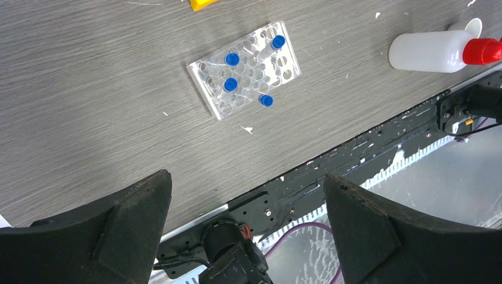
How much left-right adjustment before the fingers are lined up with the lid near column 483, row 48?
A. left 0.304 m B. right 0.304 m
B
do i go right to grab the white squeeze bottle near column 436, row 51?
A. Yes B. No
A
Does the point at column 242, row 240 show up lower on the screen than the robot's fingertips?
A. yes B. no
A
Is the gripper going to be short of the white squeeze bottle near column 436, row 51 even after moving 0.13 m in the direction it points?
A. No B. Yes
B
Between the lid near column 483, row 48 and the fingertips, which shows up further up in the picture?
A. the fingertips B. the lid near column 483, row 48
B
